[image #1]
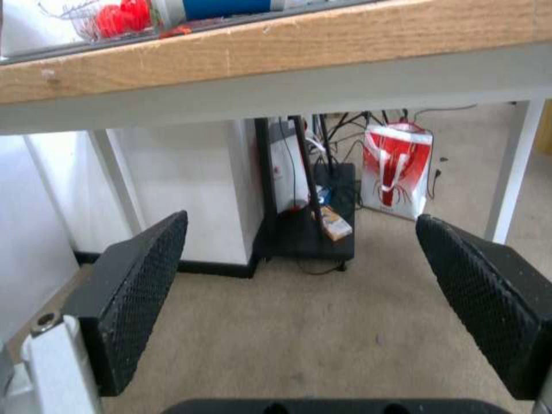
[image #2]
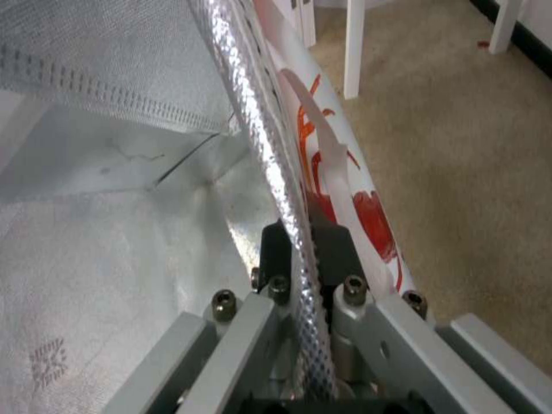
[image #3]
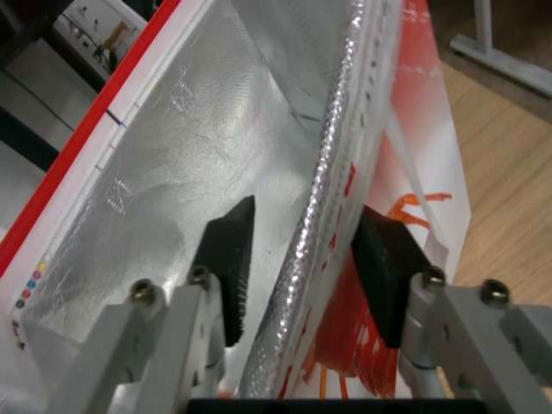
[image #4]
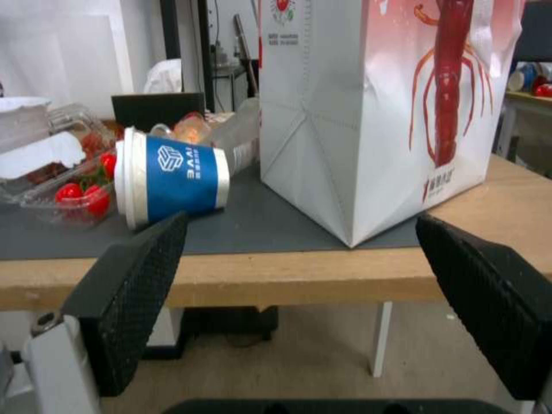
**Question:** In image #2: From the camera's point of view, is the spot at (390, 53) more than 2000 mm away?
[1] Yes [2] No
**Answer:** [2]

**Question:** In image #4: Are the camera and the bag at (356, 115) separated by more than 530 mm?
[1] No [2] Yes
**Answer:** [1]

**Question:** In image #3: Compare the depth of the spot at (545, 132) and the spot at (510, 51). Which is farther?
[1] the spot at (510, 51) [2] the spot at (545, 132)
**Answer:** [1]

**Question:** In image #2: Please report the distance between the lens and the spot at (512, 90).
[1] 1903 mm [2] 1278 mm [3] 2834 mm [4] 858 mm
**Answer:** [4]

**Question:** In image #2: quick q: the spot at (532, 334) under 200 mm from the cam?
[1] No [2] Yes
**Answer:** [1]

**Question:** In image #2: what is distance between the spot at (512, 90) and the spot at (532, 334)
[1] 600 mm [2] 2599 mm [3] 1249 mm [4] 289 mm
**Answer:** [1]

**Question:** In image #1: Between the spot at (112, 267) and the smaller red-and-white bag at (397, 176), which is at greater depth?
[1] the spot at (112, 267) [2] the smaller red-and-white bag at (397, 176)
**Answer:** [2]

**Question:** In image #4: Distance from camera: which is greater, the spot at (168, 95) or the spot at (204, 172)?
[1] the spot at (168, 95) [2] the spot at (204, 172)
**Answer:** [1]

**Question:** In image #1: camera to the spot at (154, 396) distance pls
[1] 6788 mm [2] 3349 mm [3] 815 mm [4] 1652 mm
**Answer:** [3]

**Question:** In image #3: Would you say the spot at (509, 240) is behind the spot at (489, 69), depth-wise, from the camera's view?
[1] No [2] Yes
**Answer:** [1]

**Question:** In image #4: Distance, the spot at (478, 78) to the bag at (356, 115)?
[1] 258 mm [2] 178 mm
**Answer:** [2]

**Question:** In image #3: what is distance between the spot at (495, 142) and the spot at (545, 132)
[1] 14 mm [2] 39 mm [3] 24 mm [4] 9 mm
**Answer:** [2]

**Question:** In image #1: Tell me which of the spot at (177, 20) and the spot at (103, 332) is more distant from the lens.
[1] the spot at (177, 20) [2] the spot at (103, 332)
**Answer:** [1]

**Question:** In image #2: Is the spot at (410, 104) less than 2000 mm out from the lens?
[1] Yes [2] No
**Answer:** [1]

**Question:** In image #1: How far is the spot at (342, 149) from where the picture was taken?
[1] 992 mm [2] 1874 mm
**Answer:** [2]

